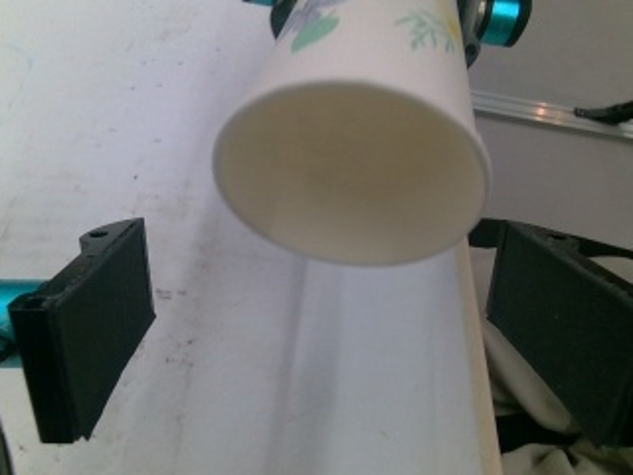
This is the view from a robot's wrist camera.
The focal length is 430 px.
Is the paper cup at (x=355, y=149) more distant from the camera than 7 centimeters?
yes

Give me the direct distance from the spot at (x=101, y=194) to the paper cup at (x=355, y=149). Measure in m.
about 0.206 meters

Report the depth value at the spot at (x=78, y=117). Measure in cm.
about 28.1 centimeters

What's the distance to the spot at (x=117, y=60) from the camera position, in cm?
about 31.5 centimeters

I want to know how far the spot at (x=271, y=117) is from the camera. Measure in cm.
about 9.6 centimeters

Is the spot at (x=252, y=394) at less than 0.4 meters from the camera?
yes

